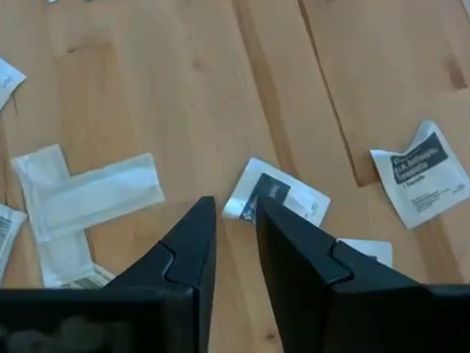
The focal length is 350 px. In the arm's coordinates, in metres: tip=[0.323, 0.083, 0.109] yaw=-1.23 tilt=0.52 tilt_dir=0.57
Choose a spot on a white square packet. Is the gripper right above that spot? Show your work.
White square packet: at (263, 180)
Where the gripper would land: (250, 212)
Gap right in the image ≈ 0.008 m
Gap up in the image ≈ 0.020 m
Image right, in the arm's axes = (cos(yaw), sin(yaw)) = (cos(-1.23), sin(-1.23)) = (0.334, -0.942)
Image up, in the arm's axes = (-sin(yaw), cos(yaw)) = (0.942, 0.334)
Move = gap right × image right + gap up × image up = 0.008 × (0.334, -0.942) + 0.020 × (0.942, 0.334) = (0.022, -0.001) m
New position = tip + move = (0.323, 0.083) + (0.022, -0.001) = (0.345, 0.082) m
Distance to move = √(0.022² + (-0.001)²) = 0.022 m
Lined up (within 0.02 m)? 0.022 ≥ 0.02, so no
